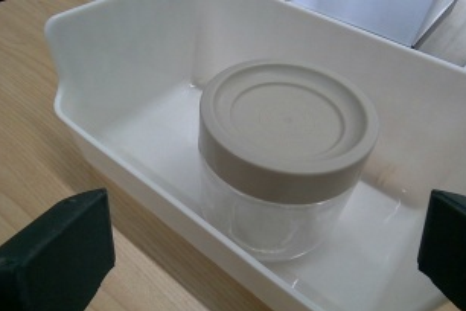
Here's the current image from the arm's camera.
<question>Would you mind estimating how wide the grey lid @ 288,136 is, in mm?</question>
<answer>Approximately 70 millimetres.</answer>
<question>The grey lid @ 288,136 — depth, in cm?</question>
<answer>It's roughly 14.2 centimetres from the lens.</answer>
